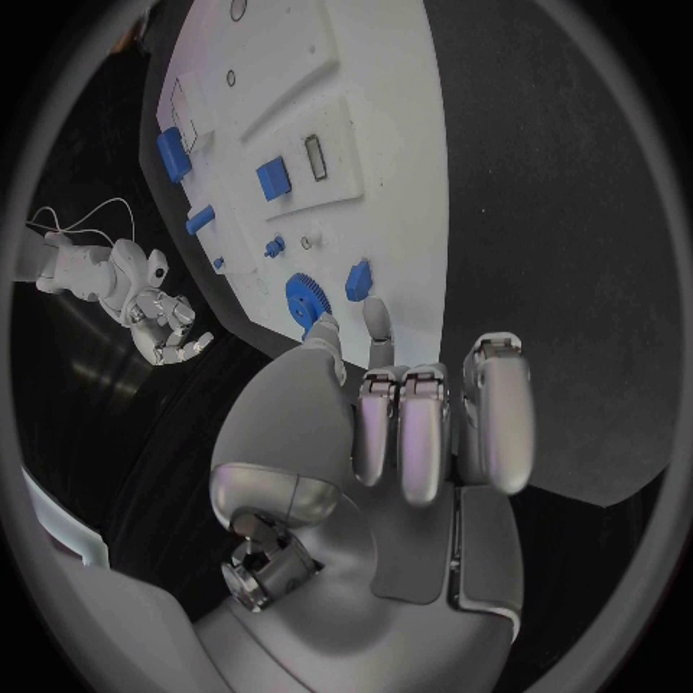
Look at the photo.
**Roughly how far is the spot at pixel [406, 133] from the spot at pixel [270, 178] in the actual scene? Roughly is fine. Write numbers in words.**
Ninety millimetres

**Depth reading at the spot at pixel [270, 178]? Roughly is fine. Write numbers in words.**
One hundred nine millimetres

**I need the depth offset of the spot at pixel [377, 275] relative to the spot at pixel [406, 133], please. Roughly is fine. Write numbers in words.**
Seventy-one millimetres

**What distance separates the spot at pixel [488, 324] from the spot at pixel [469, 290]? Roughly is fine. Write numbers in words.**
Twenty-five millimetres

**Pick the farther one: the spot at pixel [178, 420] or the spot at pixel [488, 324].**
The spot at pixel [178, 420]

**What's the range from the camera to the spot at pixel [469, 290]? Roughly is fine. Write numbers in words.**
One hundred twelve millimetres

